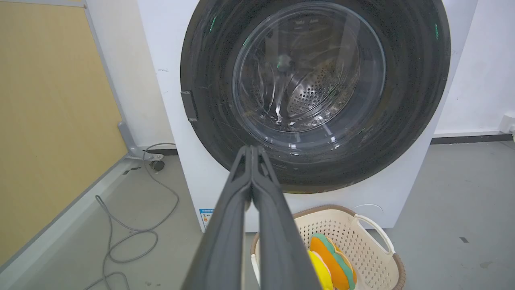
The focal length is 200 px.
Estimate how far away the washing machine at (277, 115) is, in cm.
44.2
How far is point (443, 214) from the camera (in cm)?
65.1
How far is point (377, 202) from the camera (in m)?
0.545
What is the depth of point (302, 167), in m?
0.462
